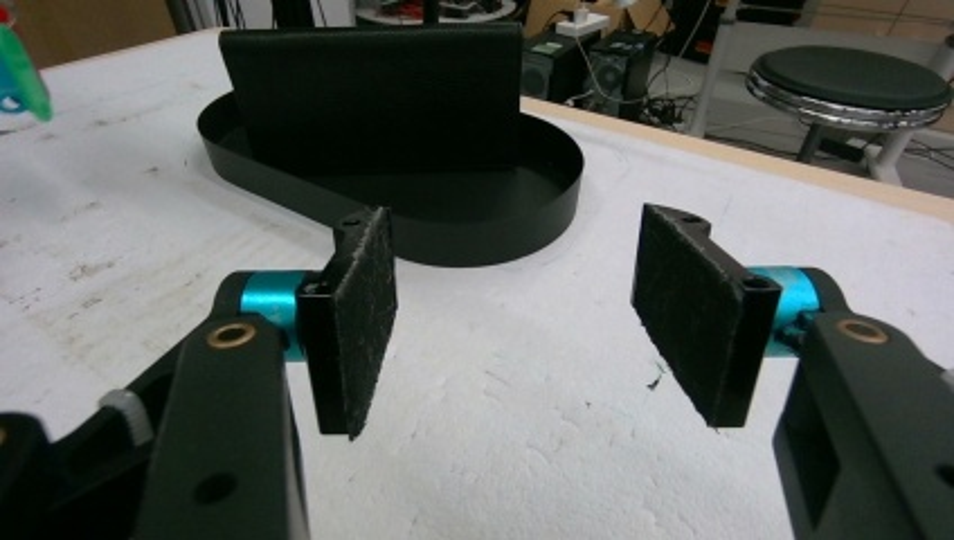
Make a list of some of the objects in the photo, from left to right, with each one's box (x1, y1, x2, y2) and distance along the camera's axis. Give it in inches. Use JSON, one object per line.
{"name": "black oval tray", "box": [198, 92, 583, 268], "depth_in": 12.2}
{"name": "black rectangular panel", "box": [220, 22, 522, 176], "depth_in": 12.6}
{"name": "black computer speaker", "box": [520, 32, 598, 104], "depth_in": 59.7}
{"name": "white power strip", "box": [556, 9, 610, 38], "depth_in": 64.5}
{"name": "black computer speaker", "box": [585, 32, 657, 119], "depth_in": 63.1}
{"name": "black round stool", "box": [747, 45, 952, 162], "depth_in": 32.3}

